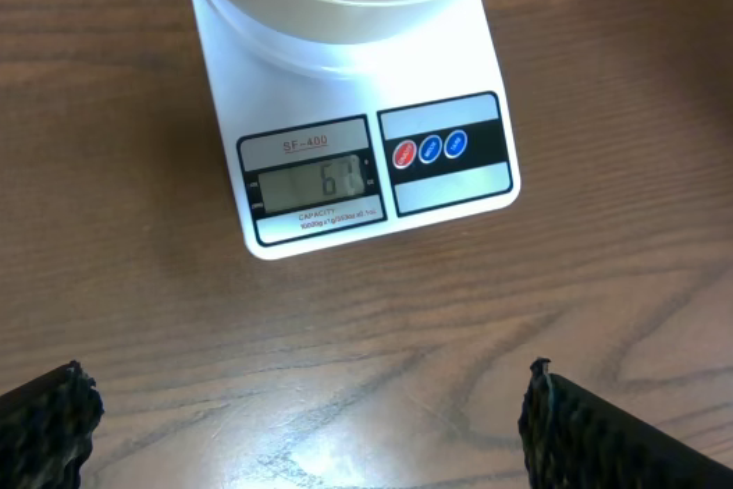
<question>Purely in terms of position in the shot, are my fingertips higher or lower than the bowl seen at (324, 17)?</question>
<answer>In the shot, the fingertips appear lower than the bowl seen at (324, 17).</answer>
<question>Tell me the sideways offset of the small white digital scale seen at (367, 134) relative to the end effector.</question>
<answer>28mm right to line up with the small white digital scale.</answer>
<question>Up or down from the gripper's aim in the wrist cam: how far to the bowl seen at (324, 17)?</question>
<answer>Looks like 72mm up.</answer>
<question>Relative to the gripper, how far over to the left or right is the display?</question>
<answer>4mm left, more or less.</answer>
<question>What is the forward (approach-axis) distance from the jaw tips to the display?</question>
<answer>Approx. 143mm.</answer>
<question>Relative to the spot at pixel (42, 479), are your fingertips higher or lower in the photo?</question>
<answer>The fingertips are higher in the photo.</answer>
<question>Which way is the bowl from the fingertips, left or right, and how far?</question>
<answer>Close to 4mm right.</answer>
